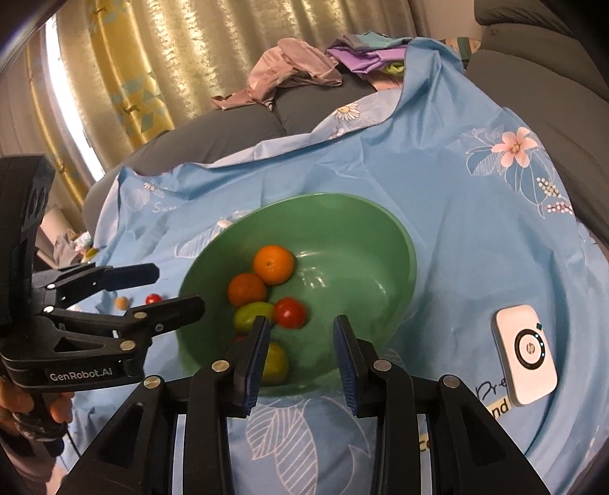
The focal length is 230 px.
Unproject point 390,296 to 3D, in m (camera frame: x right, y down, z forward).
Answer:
(0.078, 0.032, 0.201)

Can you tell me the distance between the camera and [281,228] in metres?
0.268

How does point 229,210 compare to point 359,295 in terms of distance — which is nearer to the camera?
point 359,295

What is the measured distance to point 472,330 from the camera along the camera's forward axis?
0.170 m

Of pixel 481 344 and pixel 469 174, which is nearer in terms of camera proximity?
pixel 481 344

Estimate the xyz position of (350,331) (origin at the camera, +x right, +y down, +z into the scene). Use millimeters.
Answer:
(21, 32, 102)

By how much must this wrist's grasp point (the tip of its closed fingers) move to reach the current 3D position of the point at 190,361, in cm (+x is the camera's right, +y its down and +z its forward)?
(-8.0, 3.3, 1.1)

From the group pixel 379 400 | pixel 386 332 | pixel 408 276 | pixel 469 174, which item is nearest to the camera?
pixel 379 400

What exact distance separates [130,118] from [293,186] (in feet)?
3.100

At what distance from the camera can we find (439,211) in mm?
291

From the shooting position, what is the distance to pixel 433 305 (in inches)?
7.88

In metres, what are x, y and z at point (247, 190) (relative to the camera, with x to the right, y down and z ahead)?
(-0.122, -0.154, 0.483)

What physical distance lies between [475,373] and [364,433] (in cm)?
10.6

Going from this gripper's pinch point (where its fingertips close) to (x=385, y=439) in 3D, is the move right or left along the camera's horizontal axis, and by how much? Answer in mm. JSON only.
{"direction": "right", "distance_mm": 20}

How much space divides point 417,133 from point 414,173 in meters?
0.167

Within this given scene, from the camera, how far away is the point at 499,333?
5.84 inches

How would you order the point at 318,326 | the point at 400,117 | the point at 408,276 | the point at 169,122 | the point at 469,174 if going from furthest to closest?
the point at 169,122 > the point at 400,117 > the point at 469,174 > the point at 318,326 > the point at 408,276

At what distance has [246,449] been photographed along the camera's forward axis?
0.472 ft

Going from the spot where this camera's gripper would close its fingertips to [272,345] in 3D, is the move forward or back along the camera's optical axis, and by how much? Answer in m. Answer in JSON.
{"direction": "forward", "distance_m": 0.062}

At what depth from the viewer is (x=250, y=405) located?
0.067m

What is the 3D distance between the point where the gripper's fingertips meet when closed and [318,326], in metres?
0.094

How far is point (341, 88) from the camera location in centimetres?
48.8

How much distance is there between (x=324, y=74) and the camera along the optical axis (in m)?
0.439

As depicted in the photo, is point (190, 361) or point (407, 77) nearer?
point (190, 361)

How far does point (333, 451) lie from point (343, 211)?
22.1 centimetres

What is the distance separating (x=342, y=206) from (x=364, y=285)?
3.27 inches

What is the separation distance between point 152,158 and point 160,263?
0.388 m
